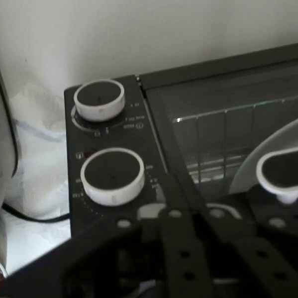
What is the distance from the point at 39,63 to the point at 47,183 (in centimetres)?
13.4

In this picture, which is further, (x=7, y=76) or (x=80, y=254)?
(x=7, y=76)

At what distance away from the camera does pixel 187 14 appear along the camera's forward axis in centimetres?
34.9

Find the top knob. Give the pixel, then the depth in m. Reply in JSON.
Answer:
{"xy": [112, 175], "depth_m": 0.232}

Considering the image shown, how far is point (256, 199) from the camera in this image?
23.0 centimetres

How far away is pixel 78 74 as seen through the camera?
1.171 ft

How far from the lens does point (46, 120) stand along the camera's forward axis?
1.167 feet

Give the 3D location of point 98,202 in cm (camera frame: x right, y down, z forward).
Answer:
(-3.2, 3.4, 23.1)

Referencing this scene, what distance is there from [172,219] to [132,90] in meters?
0.213

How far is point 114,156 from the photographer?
0.245 meters

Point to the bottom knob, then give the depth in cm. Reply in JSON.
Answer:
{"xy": [99, 100], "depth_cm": 29.1}

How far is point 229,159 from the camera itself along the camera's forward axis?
0.340 meters

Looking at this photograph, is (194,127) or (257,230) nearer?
(257,230)

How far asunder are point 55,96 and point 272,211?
23.3 centimetres

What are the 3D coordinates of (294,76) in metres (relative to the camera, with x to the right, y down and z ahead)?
(0.125, -0.062, 0.335)

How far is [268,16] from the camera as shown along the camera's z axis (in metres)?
0.363

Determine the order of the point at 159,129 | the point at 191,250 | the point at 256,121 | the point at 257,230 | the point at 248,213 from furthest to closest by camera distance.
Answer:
the point at 256,121 > the point at 159,129 > the point at 248,213 > the point at 257,230 > the point at 191,250

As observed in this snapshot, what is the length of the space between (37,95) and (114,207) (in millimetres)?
173

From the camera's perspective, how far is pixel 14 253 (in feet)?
1.443
